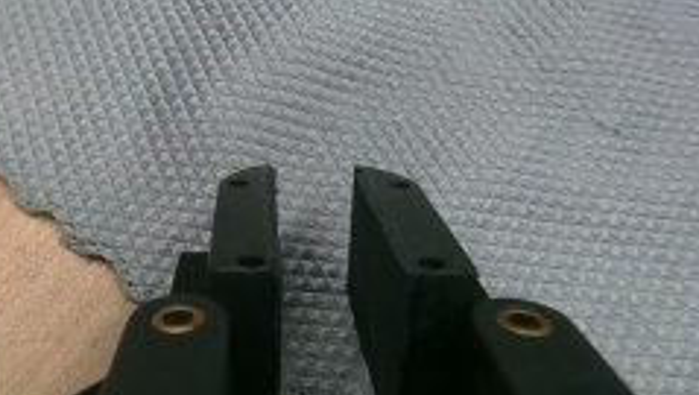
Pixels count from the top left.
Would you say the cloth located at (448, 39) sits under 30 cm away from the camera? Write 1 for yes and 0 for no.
1

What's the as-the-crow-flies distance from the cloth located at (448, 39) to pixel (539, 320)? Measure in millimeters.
Estimated: 91 mm.

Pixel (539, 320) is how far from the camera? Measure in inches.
2.8 in or so.

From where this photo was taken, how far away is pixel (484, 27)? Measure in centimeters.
Roughly 15.2 cm from the viewpoint.

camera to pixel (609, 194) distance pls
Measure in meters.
It's 0.135 m away.

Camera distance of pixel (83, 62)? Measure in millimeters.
It's 126 mm away.

